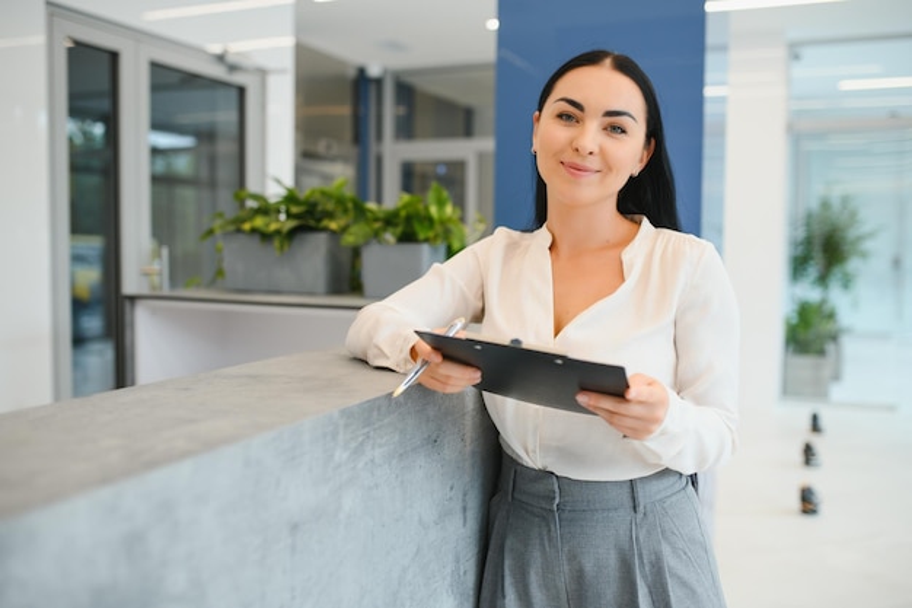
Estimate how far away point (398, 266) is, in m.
2.754
